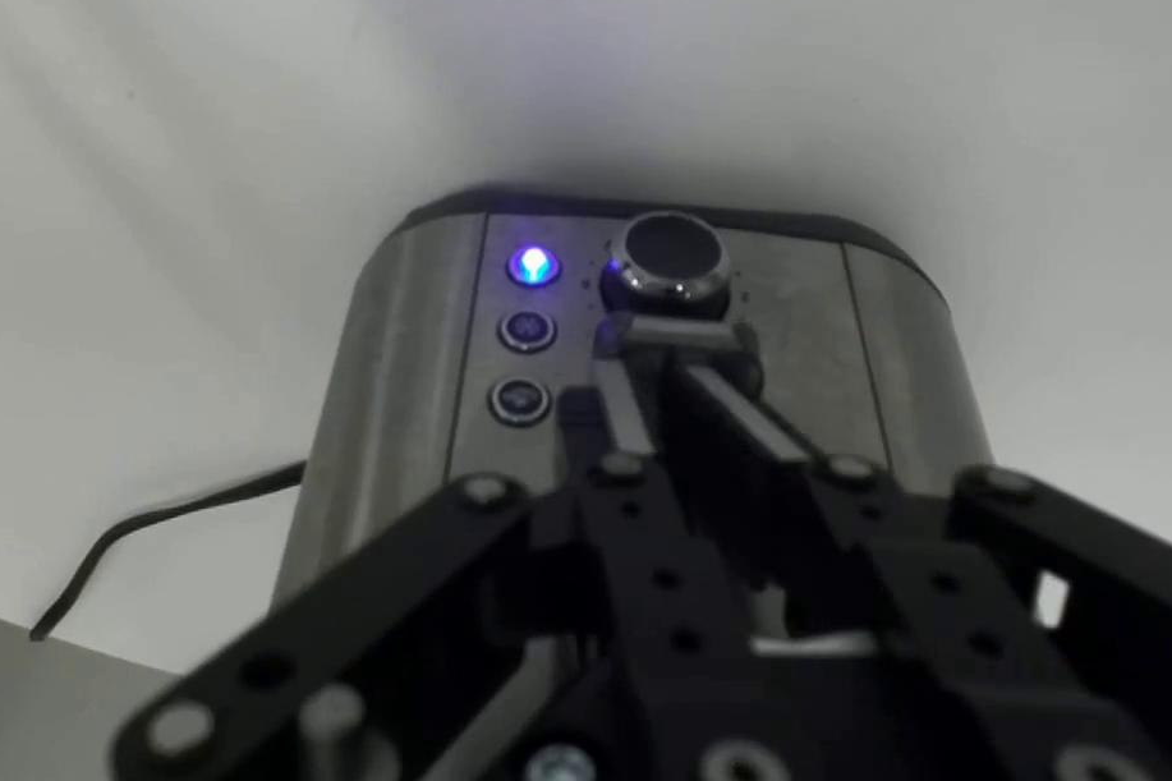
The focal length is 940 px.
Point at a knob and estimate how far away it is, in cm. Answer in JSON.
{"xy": [669, 258], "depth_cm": 19.4}
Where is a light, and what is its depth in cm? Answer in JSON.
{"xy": [532, 267], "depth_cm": 21.0}
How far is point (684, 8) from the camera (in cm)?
20.3
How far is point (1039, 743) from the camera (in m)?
0.074
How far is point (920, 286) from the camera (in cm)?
21.4
